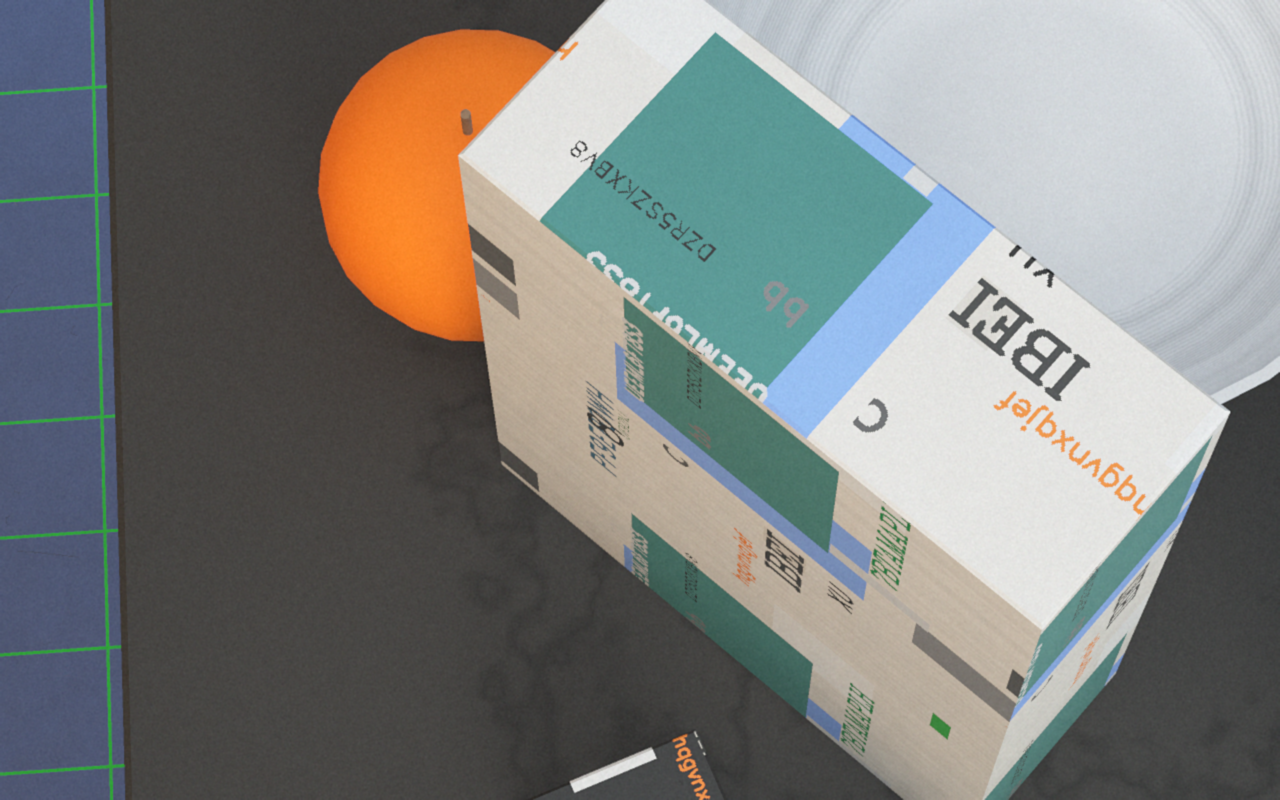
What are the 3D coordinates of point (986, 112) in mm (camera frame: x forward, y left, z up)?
(977, -89, 73)

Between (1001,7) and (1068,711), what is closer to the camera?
(1068,711)

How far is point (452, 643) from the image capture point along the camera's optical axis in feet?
3.078

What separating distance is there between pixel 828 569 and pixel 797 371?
0.246ft

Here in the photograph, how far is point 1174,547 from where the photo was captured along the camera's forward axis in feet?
3.098

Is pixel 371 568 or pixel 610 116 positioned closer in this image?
pixel 610 116

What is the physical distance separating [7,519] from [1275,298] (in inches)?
41.46

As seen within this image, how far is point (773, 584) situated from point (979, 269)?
4.94 inches

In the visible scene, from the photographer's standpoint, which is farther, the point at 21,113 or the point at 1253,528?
the point at 21,113

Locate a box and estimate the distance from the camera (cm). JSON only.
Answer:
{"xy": [821, 398], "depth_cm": 74.1}

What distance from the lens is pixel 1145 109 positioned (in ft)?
3.206

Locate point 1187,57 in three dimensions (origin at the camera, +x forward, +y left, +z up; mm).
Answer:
(982, -141, 88)

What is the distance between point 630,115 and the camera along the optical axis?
0.761 meters

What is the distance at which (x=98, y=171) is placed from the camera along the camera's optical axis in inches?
76.46

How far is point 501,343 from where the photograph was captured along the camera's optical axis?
2.804ft

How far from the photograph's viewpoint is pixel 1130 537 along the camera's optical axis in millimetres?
746

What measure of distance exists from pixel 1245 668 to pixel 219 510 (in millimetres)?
256

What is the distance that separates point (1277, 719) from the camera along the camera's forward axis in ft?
3.052
